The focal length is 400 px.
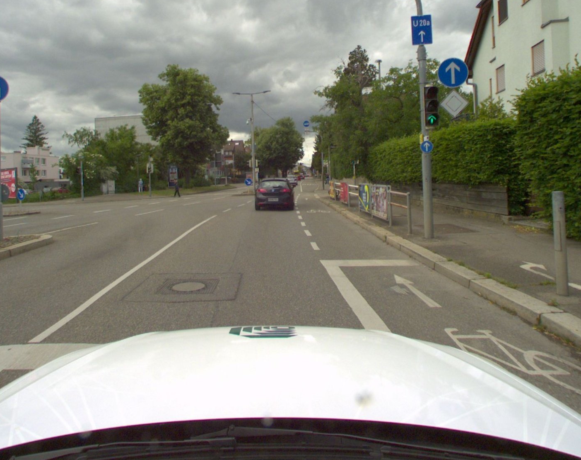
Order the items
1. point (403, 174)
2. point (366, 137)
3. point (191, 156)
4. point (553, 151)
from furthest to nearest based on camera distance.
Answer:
point (191, 156), point (366, 137), point (403, 174), point (553, 151)

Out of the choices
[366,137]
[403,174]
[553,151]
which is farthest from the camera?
[366,137]

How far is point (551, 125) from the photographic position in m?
7.27

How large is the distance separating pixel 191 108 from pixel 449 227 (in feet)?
126

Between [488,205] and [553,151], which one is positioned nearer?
[553,151]

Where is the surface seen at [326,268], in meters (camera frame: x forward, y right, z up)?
(6.79, 0.55, -0.60)

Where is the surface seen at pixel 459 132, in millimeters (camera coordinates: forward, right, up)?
(11240, 4584, 2687)

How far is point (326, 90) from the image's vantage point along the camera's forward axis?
22680 mm

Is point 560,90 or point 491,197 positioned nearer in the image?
point 560,90

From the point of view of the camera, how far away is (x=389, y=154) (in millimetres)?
18103

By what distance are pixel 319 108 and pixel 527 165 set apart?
1869cm

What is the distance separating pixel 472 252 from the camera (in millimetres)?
7371

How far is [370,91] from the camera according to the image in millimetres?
22056

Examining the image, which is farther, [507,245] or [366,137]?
[366,137]

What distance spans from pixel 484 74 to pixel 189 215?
15.6 meters

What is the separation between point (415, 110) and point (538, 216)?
12401 mm

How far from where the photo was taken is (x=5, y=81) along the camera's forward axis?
26.8ft

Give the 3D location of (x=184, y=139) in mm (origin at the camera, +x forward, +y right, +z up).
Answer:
(43203, -12070, 10019)

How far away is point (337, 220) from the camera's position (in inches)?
538

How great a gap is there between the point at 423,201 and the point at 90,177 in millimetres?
30968

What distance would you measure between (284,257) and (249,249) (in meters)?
0.98

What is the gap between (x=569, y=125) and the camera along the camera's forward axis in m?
7.11

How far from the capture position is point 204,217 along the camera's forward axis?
1495cm
